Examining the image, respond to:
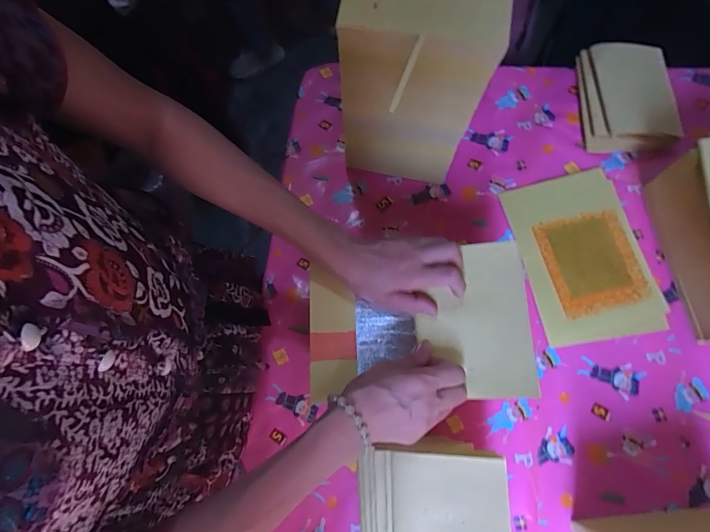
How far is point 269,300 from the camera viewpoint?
62.4 centimetres

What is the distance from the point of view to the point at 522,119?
67.3 cm

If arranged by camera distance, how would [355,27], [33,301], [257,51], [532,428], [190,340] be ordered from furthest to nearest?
[257,51], [532,428], [355,27], [190,340], [33,301]

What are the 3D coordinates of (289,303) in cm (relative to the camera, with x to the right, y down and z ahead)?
(-9.8, 5.7, 62.5)

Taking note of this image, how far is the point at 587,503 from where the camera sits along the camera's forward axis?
0.517m

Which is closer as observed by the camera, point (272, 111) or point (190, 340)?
point (190, 340)

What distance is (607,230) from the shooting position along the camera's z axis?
1.971 ft

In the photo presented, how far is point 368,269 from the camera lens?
424 mm

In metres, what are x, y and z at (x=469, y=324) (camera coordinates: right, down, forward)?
(0.123, 0.063, 0.446)

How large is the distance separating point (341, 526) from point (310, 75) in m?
0.705

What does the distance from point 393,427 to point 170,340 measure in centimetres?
21.4

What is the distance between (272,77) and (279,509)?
5.388ft

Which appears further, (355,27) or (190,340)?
(355,27)

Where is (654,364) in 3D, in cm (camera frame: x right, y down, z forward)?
(39.8, 13.1, 55.3)

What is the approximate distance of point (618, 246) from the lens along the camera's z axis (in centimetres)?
59.6

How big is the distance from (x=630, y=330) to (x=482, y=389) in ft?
0.939

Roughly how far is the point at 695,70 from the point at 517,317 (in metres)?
0.557

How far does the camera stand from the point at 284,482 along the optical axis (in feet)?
1.144

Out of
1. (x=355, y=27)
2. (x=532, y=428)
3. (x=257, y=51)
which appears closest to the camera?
(x=355, y=27)

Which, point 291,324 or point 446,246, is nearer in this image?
point 446,246

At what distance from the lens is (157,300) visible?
280mm

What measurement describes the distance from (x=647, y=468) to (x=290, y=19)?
1856 mm

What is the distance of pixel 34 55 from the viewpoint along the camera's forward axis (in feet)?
0.831
